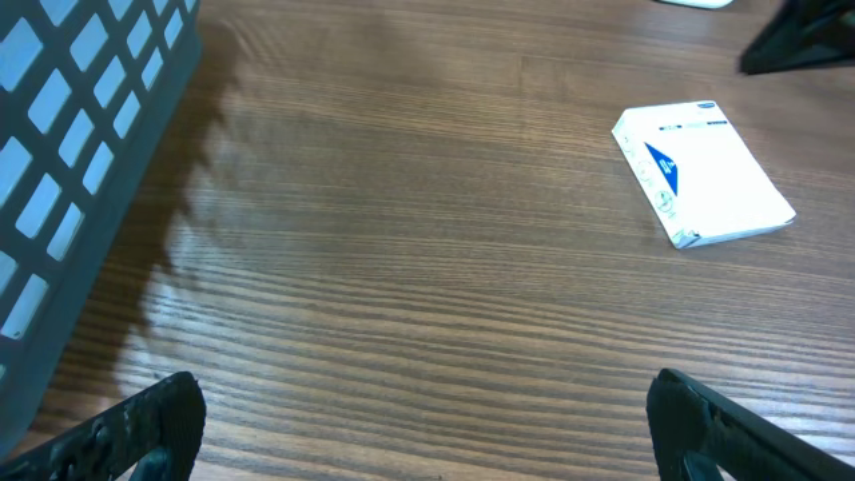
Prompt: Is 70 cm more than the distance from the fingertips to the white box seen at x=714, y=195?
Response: yes

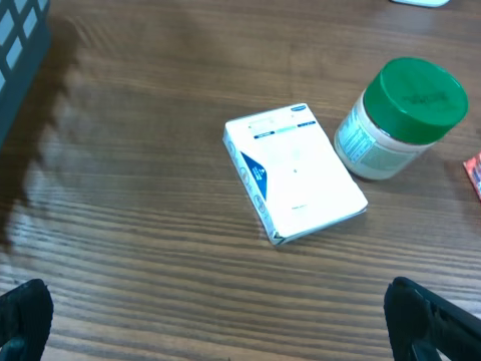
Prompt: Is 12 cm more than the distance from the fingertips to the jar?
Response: no

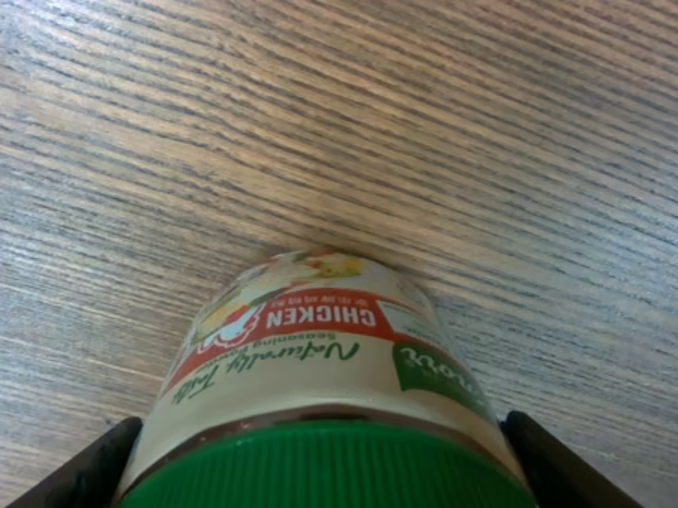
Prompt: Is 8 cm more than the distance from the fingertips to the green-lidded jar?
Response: yes

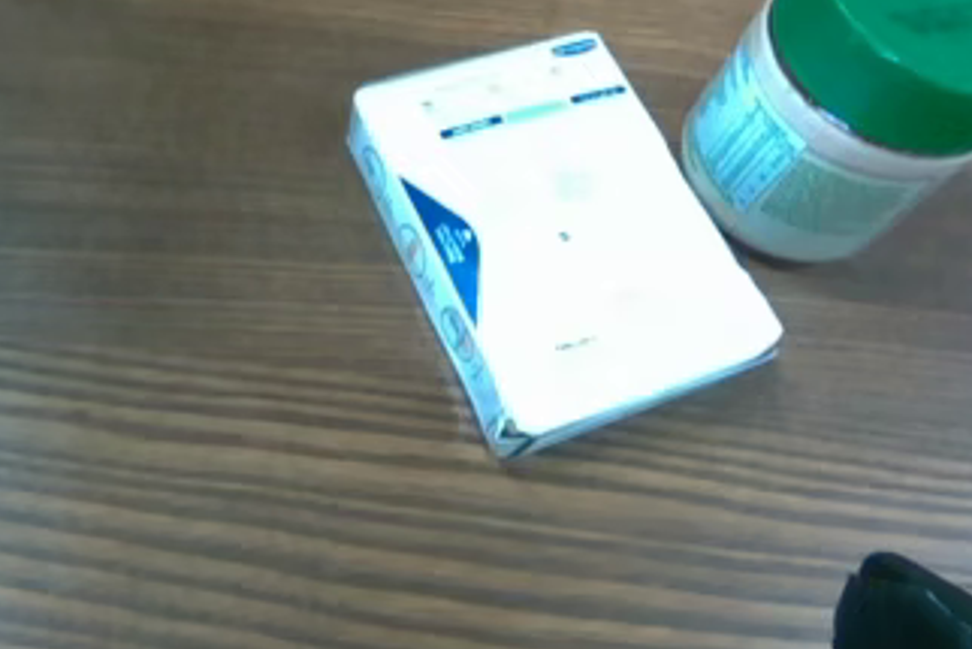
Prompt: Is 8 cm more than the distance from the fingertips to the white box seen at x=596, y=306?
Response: no

